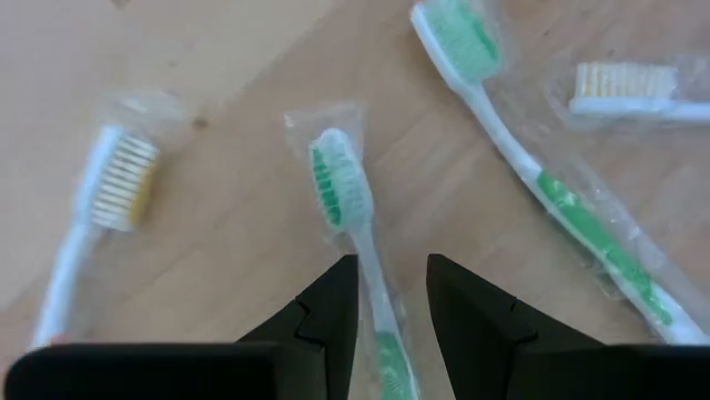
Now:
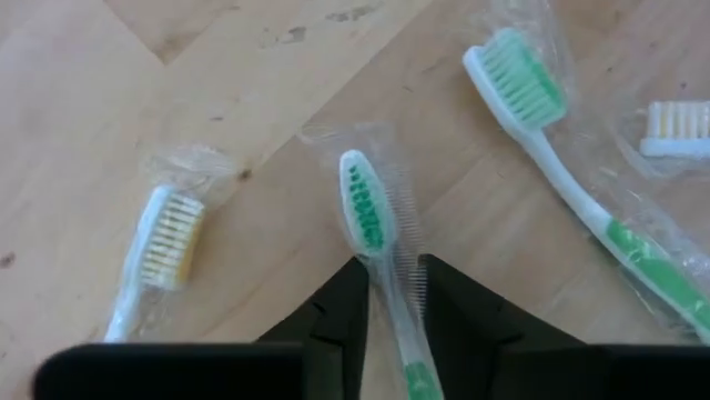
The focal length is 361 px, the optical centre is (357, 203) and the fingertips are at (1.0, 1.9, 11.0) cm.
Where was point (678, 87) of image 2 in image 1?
[606, 53]
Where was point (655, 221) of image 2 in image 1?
[580, 174]
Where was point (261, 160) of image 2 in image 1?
[216, 108]
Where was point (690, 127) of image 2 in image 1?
[611, 85]
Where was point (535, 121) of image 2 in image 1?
[475, 75]
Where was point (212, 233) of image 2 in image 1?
[166, 177]
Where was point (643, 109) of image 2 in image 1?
[573, 70]
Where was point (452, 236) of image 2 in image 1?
[396, 187]
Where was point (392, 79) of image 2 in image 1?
[345, 35]
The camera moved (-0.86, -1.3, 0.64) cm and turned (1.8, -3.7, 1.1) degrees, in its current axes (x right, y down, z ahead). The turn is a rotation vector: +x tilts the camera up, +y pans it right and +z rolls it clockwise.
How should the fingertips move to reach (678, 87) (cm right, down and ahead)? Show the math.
Same point in image 1: (606, 53)
Lens distortion: small
Corrected for the turn = (606, 53) rotated by (-1.8, 3.7, -1.1) degrees = (635, 54)
Parallax in x = 635 - 678 = -43 px
Pixels from centre = 635 - 357 = 278 px
Depth = (focal length × move right - pixels from centre × move ahead) / parallax = (361 × (-0.86) - 278 × 0.64) / (-43) = (-310.46 - 177.92) / (-43) = -488.38 / (-43) = 11.4 cm
Right of the camera ≈ 10.3 cm
Down from the camera ≈ -3.7 cm
Offset = (right, down, depth) - fingertips = (10.3, -3.7, 11.4) - (1.0, 1.9, 11.0) = (9.3, -5.6, 0.4) cm
Between the fingers? no
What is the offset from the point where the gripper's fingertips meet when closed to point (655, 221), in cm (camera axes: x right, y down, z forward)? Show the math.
Same point in image 1: (580, 174)
Lens distortion: small
Corrected for the turn = (580, 174) rotated by (-1.8, 3.7, -1.1) degrees = (613, 180)
Parallax in x = 613 - 655 = -42 px
Pixels from centre = 613 - 357 = 256 px
Depth = (focal length × move right - pixels from centre × move ahead) / parallax = (361 × (-0.86) - 256 × 0.64) / (-42) = (-310.46 - 163.84) / (-42) = -474.3 / (-42) = 11.3 cm
Right of the camera ≈ 9.5 cm
Down from the camera ≈ 0.6 cm
Offset = (right, down, depth) - fingertips = (9.5, 0.6, 11.3) - (1.0, 1.9, 11.0) = (8.5, -1.3, 0.3) cm
Between the fingers? no
